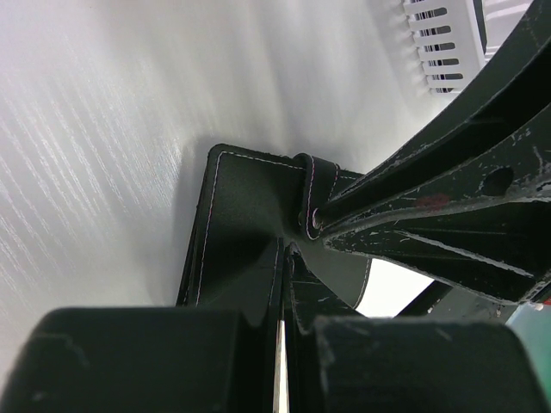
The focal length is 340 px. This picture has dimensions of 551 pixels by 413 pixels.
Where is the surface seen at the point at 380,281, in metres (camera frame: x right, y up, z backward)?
(0.070, -0.052, -0.232)

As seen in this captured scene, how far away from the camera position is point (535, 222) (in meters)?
0.112

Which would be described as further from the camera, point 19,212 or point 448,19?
point 448,19

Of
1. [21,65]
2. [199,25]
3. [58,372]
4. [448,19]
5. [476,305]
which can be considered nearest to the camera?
[58,372]

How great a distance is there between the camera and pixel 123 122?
119 mm

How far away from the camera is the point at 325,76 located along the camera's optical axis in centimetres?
16.7

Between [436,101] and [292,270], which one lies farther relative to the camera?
[436,101]

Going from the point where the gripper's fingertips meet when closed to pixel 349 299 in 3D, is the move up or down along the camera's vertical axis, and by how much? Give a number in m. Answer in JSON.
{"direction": "down", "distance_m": 0.033}

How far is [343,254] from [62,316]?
0.521 feet

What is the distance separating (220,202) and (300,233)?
0.043 meters

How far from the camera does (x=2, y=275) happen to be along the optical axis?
10.7 centimetres

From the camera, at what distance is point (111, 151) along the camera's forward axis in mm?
119

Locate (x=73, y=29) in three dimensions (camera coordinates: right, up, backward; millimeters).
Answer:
(-65, 56, -105)

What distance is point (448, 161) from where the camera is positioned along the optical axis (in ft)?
0.389

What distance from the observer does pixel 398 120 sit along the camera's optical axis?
0.207 metres

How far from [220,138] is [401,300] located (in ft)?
0.621

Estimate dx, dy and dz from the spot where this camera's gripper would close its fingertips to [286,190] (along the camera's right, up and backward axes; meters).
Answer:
(0.002, 0.027, -0.001)

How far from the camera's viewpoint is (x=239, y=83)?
142mm

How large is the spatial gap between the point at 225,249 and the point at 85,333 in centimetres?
10.7

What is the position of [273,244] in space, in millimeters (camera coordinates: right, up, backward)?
(-3, -15, -138)

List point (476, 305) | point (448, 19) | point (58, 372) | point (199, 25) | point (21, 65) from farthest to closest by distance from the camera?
point (476, 305), point (448, 19), point (199, 25), point (21, 65), point (58, 372)

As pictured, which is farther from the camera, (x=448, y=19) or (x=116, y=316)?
(x=448, y=19)

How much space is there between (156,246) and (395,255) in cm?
10.0

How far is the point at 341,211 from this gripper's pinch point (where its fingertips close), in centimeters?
3.2

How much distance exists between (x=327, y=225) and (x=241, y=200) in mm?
40

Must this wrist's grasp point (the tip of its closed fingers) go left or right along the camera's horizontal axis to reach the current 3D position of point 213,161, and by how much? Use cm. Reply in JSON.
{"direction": "left", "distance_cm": 2.7}

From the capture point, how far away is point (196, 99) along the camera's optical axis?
13.3 cm
